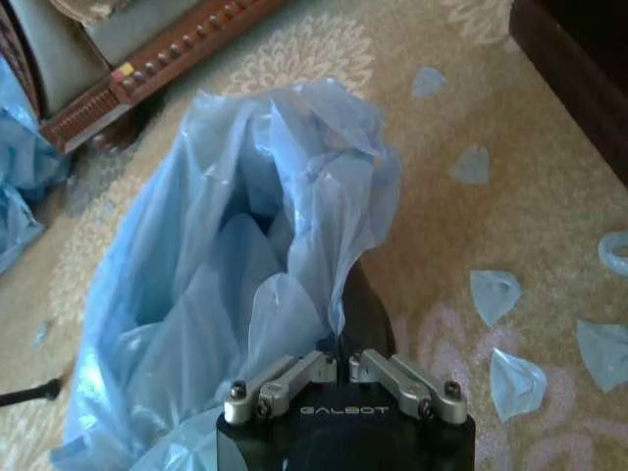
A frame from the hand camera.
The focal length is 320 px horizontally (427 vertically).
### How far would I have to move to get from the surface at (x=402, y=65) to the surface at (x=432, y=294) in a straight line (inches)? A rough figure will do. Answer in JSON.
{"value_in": 15}

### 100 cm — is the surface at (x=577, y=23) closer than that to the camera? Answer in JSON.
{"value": true}

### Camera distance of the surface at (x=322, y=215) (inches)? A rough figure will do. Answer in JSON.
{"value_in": 9}

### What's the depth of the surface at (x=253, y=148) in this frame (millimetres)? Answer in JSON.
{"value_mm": 276}

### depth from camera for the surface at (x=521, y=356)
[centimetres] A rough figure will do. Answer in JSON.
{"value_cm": 38}

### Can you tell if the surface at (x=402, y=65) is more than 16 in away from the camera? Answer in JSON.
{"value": true}

